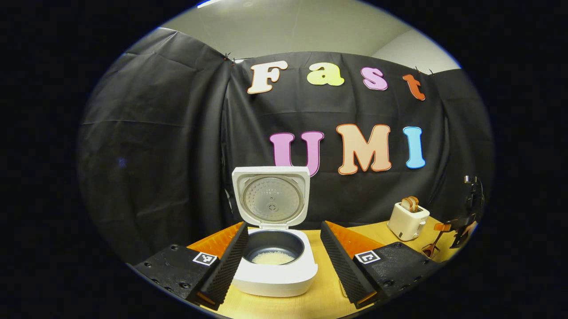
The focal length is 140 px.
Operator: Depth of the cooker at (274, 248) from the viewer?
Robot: Depth: 42.6 cm.
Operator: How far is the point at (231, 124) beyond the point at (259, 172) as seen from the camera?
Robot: The gap is 37.4 cm.
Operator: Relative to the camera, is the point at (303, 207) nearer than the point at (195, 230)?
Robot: Yes
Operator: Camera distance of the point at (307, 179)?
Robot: 39.4 cm or so.
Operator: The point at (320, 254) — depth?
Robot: About 43.7 cm from the camera.
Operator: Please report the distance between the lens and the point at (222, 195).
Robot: Roughly 76.9 cm.
